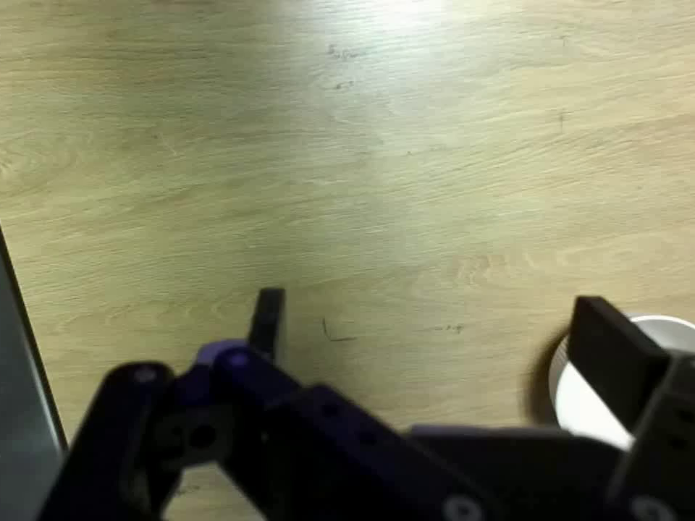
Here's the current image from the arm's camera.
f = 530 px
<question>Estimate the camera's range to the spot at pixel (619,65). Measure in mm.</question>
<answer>Its depth is about 464 millimeters.</answer>
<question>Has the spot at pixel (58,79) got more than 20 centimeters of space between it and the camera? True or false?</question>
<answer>true</answer>
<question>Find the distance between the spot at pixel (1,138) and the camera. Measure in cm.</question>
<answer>I'd estimate 44.5 centimeters.</answer>
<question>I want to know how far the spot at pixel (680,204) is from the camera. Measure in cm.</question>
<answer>Roughly 49.9 centimeters from the viewpoint.</answer>
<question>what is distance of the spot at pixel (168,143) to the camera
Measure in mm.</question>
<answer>I'd estimate 457 millimeters.</answer>
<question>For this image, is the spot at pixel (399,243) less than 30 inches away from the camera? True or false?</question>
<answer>true</answer>
